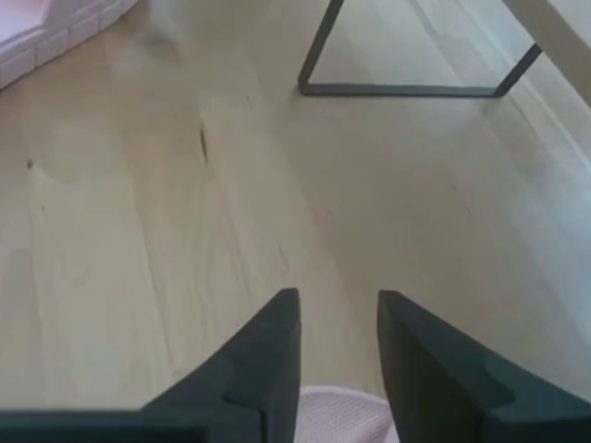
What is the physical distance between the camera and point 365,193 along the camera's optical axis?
296 mm

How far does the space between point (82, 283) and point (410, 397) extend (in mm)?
168

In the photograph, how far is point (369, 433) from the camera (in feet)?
0.63

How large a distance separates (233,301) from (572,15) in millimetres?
181

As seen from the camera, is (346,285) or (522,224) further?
(522,224)

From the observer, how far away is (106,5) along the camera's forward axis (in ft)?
0.95

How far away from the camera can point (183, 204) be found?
250 millimetres

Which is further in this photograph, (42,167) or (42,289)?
(42,167)

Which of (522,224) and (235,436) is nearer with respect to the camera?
(235,436)

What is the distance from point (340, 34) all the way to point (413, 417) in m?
0.35

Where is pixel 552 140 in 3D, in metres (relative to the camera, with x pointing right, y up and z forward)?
(0.222, 0.070, 0.402)

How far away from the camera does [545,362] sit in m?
0.27

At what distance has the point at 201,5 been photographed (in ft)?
1.15

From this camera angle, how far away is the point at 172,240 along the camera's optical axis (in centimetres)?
23.5

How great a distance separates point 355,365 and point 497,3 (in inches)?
18.34

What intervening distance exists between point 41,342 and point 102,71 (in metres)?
0.17

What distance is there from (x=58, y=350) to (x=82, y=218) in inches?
2.55

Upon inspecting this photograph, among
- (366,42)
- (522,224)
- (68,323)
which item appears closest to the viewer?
(68,323)

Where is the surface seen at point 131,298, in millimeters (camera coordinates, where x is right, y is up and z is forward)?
(-74, -35, 212)

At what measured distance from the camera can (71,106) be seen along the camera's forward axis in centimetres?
26.2

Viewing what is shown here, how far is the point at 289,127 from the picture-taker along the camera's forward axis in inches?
12.10

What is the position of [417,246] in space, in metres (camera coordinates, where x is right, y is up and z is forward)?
(0.074, -0.015, 0.285)

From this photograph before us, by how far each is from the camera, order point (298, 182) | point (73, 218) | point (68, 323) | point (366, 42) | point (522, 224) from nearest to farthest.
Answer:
point (68, 323) < point (73, 218) < point (298, 182) < point (522, 224) < point (366, 42)
